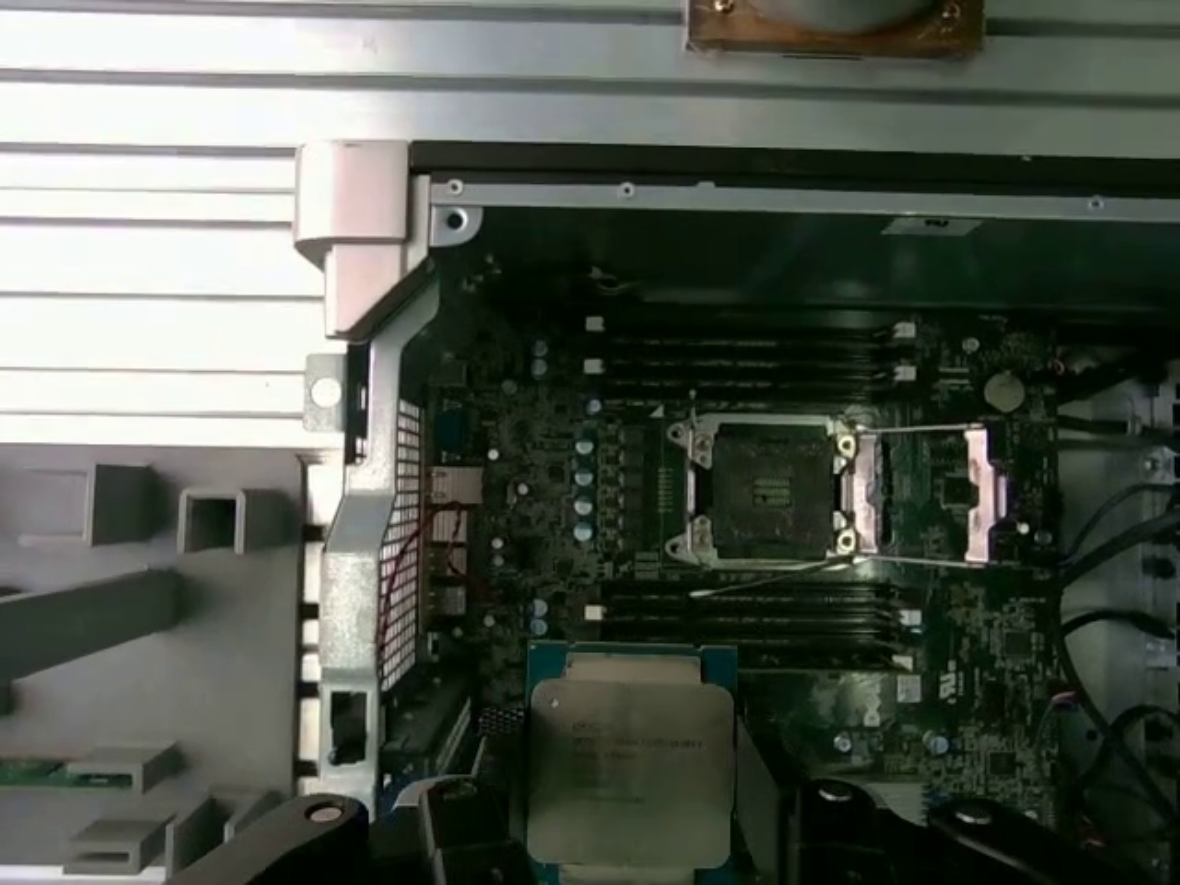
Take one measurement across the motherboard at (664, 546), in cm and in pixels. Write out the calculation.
True size ≈ 29.7 cm
Edge pixels: (430, 531), (1046, 573)
Apparent size = √((1046 - 430)² + (573 - 531)²) = 617 px
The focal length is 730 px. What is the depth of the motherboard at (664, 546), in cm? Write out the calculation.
Distance = focal length × true size / apparent size = 730 × 29.7 / 617 = 35.1 cm
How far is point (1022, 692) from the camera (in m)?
0.35
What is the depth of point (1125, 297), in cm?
33.5
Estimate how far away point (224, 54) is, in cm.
38.5
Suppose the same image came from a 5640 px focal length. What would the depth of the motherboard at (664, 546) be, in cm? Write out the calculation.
Distance = focal length × true size / apparent size = 5640 × 29.7 / 617 = 271.5 cm
